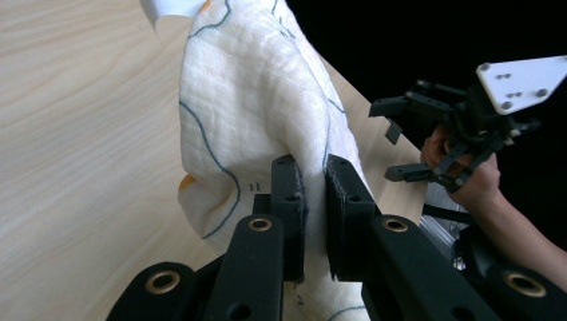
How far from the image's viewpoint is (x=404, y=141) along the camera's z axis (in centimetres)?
44.7

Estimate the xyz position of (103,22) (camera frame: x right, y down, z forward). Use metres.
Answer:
(-0.172, -0.133, 0.275)

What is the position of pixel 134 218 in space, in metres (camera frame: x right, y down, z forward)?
(-0.108, 0.042, 0.209)

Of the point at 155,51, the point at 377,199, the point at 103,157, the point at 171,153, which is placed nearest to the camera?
the point at 103,157

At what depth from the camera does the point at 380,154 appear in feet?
1.317

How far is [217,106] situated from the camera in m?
0.112

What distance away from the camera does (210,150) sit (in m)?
0.117

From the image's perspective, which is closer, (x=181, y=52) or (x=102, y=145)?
(x=102, y=145)

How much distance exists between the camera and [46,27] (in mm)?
243

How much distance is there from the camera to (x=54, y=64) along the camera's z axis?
9.12 inches

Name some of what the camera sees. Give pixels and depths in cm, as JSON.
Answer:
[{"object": "cloth", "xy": [248, 100], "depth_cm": 11.0}]

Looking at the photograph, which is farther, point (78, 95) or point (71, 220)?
point (78, 95)

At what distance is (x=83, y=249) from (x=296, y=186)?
173 millimetres

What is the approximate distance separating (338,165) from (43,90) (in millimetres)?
241

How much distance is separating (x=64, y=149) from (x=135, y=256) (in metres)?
0.093

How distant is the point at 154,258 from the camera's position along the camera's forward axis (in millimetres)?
204

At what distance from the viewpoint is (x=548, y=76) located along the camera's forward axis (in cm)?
26.5

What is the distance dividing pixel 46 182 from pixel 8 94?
0.073 meters
